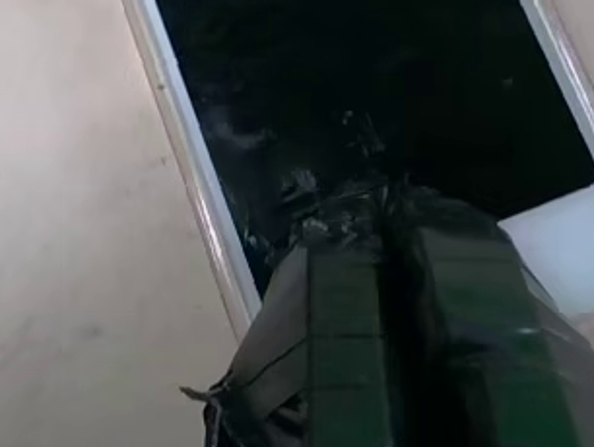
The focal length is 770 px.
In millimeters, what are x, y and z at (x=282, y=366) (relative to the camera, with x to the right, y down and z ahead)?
(-1, 12, 66)

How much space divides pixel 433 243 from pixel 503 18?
0.05 m

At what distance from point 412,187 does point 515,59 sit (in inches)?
1.02

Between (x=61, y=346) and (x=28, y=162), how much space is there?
2.8 cm

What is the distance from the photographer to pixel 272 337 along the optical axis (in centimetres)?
7.0

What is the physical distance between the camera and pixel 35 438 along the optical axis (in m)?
0.11

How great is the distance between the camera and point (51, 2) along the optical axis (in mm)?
116

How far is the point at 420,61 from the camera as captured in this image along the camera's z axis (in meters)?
0.11

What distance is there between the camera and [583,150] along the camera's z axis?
104 millimetres

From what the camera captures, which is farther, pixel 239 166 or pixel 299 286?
pixel 239 166

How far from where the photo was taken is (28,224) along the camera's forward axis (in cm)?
11.4

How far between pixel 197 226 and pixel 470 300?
0.05 m

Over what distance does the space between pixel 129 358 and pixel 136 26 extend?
0.05 meters

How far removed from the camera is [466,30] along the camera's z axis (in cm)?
10.7

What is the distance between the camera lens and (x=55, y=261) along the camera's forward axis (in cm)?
11.3

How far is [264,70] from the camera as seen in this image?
108mm

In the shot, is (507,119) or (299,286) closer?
(299,286)

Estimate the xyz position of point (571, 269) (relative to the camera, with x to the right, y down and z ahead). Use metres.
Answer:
(0.036, 0.006, 0.102)

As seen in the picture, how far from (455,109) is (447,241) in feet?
0.12

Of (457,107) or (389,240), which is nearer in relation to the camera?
(389,240)

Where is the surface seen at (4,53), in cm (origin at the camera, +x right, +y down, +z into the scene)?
(-4.5, -2.6, 11.7)
